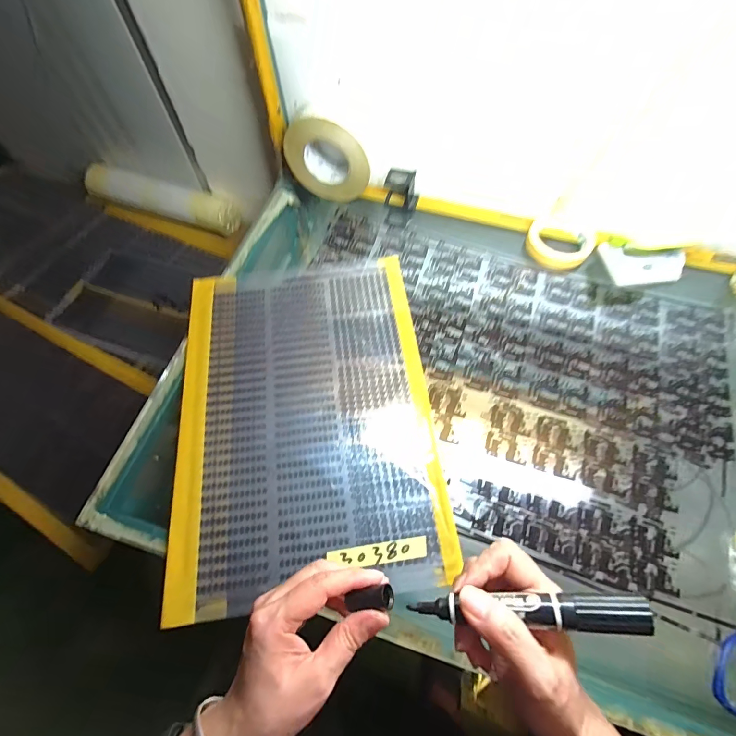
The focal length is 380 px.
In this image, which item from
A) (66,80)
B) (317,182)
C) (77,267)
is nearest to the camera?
(317,182)

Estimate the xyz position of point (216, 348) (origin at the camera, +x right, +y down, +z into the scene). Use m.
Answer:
(-0.219, -0.028, 0.556)

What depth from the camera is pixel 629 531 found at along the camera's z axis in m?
0.44

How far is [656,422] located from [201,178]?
100.4 cm

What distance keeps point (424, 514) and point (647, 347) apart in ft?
1.31

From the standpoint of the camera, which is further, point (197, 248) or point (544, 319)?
point (197, 248)

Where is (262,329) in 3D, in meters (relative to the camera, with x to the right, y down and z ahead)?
(-0.156, -0.056, 0.566)

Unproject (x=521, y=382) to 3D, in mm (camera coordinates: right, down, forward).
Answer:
(208, 19, 523)

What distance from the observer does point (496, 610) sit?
0.22 meters

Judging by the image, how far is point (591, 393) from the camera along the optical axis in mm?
516

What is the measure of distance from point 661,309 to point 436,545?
1.579ft

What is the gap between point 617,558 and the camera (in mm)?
427

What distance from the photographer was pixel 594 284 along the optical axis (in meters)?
0.59

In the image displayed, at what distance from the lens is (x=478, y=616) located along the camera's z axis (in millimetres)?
222

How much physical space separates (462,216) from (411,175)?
0.369 ft

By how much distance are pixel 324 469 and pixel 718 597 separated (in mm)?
593

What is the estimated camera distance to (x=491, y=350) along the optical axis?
0.55 metres

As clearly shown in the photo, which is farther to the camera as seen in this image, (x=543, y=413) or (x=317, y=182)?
(x=317, y=182)

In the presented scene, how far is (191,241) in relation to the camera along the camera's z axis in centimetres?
94.5

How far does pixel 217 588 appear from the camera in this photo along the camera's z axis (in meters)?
0.42

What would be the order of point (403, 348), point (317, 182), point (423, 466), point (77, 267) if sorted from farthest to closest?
point (77, 267), point (317, 182), point (403, 348), point (423, 466)

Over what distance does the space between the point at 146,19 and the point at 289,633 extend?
35.42 inches
